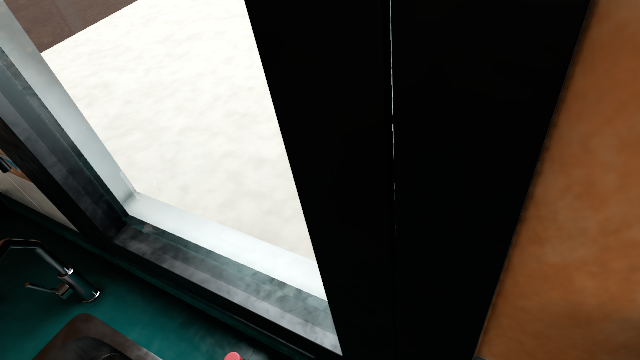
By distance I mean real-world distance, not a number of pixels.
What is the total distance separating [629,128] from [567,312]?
0.209m

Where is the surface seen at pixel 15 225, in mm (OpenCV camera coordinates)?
(-1091, 163, 1394)

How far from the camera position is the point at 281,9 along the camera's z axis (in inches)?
10.40

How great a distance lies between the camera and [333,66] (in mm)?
276

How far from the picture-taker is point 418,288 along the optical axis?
0.435m

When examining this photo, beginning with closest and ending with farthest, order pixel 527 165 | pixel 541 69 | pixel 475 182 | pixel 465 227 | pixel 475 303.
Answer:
pixel 541 69 → pixel 527 165 → pixel 475 182 → pixel 465 227 → pixel 475 303

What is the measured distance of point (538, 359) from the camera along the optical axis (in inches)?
17.21

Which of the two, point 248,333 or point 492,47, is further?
point 248,333

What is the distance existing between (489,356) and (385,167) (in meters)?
0.326

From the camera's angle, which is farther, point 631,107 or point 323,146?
point 323,146

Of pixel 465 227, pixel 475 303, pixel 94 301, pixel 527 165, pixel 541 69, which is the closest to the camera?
pixel 541 69

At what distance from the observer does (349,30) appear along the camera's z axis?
0.250 m

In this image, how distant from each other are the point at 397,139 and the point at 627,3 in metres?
0.152

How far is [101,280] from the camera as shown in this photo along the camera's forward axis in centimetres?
116.3

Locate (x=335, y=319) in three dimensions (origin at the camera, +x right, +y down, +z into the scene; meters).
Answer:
(0.025, 0.221, 0.616)

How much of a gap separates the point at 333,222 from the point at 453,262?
0.127 meters

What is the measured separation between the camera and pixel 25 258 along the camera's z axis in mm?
1272

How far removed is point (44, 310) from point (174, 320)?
16.27 inches

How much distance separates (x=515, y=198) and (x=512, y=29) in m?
0.127

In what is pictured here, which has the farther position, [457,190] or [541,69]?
[457,190]

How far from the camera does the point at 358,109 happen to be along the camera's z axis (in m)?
0.292

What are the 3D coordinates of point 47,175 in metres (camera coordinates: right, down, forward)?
(-0.616, -0.010, 0.879)

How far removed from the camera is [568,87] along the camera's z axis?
224 millimetres
